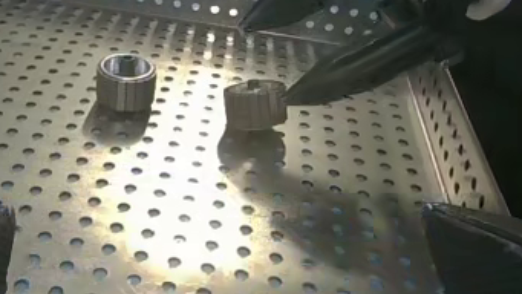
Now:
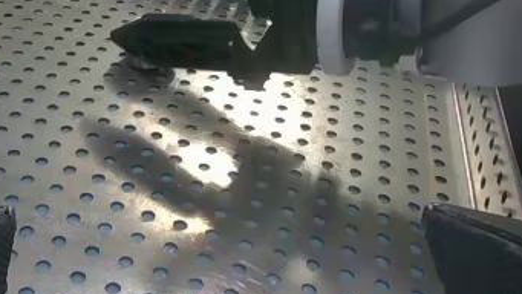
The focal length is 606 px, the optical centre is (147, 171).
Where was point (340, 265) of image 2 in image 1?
[336, 286]
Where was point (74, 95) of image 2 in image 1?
[47, 136]
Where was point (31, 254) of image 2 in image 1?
out of view
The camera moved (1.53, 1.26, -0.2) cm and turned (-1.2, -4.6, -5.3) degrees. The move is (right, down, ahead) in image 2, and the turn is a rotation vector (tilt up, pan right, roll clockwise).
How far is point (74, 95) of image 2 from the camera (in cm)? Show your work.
Same point in image 1: (47, 136)
Lens distortion: small
Corrected for the turn = (47, 136) rotated by (1.2, 4.6, 5.3) degrees = (100, 117)
Disparity in x = 100 − 74 = 26 px
Pixels from centre = 100 − 147 = -47 px
Depth = (focal length × move right − pixels from centre × move ahead) / disparity = (606 × 1.53 − (-47) × (-0.2)) / 26 = (927.18 − 9.4) / 26 = 917.78 / 26 = 35.3 cm
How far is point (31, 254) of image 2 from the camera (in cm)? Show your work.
Same point in image 1: out of view, so can't triangulate
Estimated depth ≈ 25.1 cm
